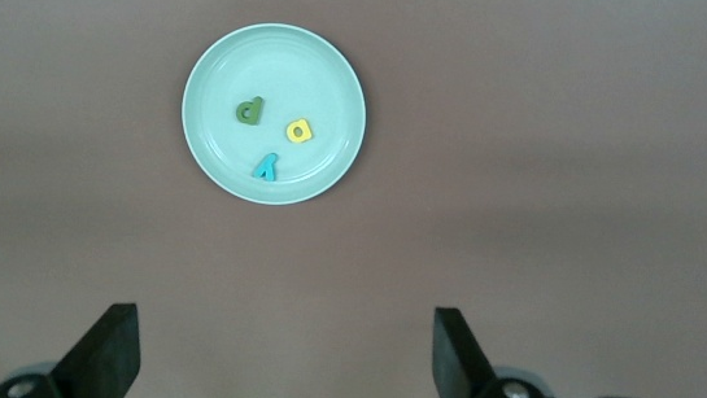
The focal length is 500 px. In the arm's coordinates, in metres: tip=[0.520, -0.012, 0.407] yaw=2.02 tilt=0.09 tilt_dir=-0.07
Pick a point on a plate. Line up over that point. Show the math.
Plate: pixel (308, 119)
Spot straight below the gripper: (325, 120)
Error right in the image ≈ -0.020 m
Error up in the image ≈ 0.001 m
Image right, in the arm's axes = (cos(yaw), sin(yaw)) = (cos(2.02), sin(2.02)) = (-0.434, 0.901)
Image up, in the arm's axes = (-sin(yaw), cos(yaw)) = (-0.901, -0.434)
Move = error right · image right + error up · image up = -0.020 · (-0.434, 0.901) + 0.001 · (-0.901, -0.434) = (0.008, -0.018) m
Goal = tip + move = (0.520, -0.012) + (0.008, -0.018) = (0.528, -0.030) m
Distance to move = √(0.008² + (-0.018)²) = 0.01970 m
Already lined up (within 0.02 m)? 0.01970 < 0.02, so yes
